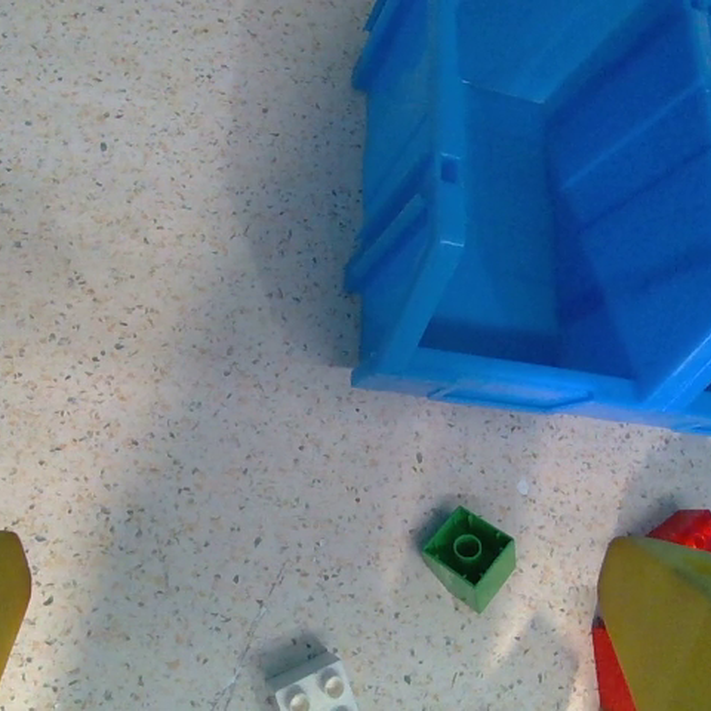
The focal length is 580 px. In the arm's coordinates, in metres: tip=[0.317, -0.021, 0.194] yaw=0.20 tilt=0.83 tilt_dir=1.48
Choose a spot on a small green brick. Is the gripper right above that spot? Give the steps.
Small green brick: at (470, 554)
Going straight down, the gripper lands at: (192, 550)
Offset right in the picture ≈ 0.134 m
Offset up in the picture ≈ -0.001 m
Picture right, in the arm's axes = (cos(yaw), sin(yaw)) = (cos(0.20), sin(0.20)) = (0.980, 0.199)
Picture up, in the arm's axes = (-sin(yaw), cos(yaw)) = (-0.199, 0.980)
Move = offset right × picture right + offset up × picture up = 0.134 × (0.980, 0.199) + (-0.001) × (-0.199, 0.980) = (0.132, 0.026) m
New position = tip + move = (0.317, -0.021) + (0.132, 0.026) = (0.449, 0.005) m
Distance to move = √(0.132² + 0.026²) = 0.135 m
Lined up (within 0.02 m)? 0.135 ≥ 0.02, so no
